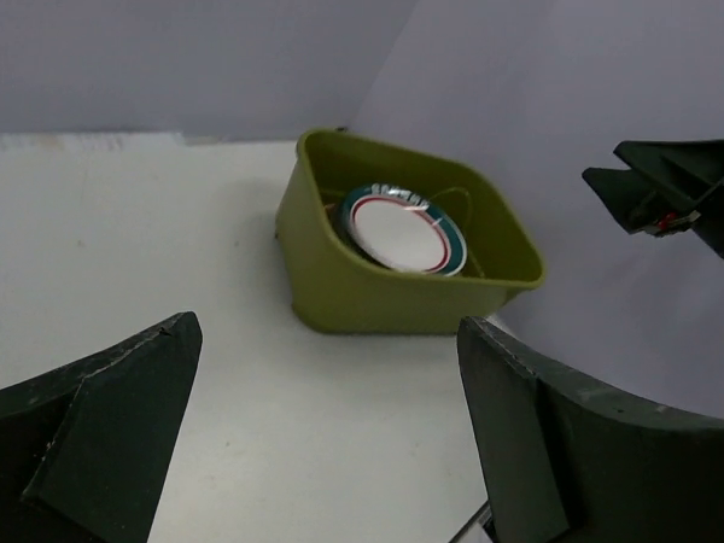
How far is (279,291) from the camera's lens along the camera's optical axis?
669 millimetres

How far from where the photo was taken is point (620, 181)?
0.504 metres

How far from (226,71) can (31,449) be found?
806 millimetres

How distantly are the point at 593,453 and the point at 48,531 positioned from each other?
8.8 cm

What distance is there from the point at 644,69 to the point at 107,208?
0.768 m

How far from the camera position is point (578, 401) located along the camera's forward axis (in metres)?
0.080

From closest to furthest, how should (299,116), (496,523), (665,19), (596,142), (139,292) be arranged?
(496,523) → (139,292) → (665,19) → (596,142) → (299,116)

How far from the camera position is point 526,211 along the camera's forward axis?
844 mm

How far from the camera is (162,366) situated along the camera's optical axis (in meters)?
0.119

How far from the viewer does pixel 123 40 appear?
63.0 centimetres

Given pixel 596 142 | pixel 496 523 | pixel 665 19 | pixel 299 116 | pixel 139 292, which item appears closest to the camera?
pixel 496 523

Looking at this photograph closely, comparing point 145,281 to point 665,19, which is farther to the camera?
point 665,19

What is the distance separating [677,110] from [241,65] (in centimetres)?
65.7

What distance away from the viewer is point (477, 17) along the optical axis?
0.829 m

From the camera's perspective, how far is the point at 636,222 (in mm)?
489

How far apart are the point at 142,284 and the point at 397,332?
35.7cm

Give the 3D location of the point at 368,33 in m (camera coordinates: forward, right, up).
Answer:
(0.893, 0.012, 0.451)

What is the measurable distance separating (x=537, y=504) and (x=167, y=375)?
92 millimetres

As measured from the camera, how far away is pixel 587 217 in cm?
77.8

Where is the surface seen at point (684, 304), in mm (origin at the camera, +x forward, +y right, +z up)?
(711, 476, -49)

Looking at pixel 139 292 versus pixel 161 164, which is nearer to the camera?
pixel 139 292

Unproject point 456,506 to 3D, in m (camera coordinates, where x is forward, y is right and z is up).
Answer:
(0.585, 0.117, -0.289)

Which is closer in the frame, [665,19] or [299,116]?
[665,19]
